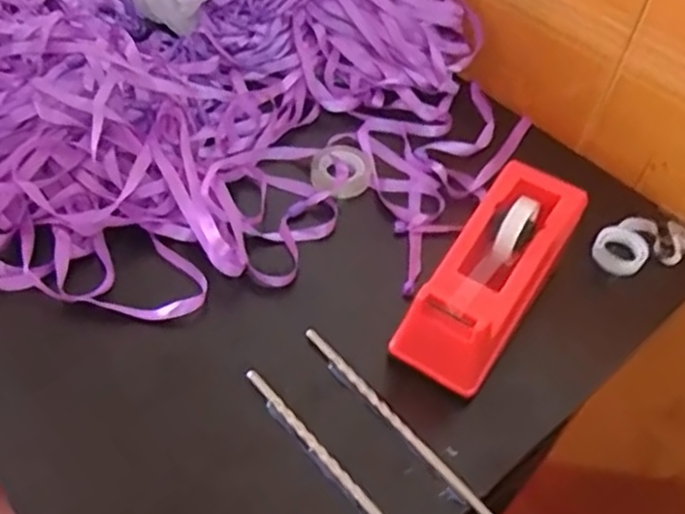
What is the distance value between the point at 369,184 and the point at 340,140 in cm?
5.8

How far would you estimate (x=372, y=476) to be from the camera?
408 millimetres

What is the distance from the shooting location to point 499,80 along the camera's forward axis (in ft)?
2.274

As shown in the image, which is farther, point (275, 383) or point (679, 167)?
point (679, 167)

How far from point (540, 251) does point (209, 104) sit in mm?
313

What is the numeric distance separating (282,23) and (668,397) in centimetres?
53.0

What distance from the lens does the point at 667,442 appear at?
755mm

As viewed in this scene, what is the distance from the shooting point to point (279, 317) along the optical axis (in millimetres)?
479

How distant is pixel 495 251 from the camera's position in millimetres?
449

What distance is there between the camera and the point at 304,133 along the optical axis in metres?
0.622

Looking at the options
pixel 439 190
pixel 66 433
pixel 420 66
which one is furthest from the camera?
pixel 420 66

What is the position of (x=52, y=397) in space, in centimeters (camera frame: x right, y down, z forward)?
(-18.7, 9.0, 44.2)

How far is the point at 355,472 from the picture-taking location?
0.410m

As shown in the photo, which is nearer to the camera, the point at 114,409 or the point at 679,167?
the point at 114,409

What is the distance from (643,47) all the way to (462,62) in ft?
0.487

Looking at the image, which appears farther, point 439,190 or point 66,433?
point 439,190

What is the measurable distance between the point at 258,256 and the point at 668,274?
30.3cm

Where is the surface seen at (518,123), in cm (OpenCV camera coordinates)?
(15.2, -11.6, 62.5)

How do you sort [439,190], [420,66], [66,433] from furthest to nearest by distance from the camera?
[420,66], [439,190], [66,433]

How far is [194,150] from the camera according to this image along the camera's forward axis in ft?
1.834

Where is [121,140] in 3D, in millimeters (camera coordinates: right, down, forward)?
(-175, -92, 547)

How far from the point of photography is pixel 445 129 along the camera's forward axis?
0.611 metres

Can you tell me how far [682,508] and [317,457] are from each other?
63.3cm
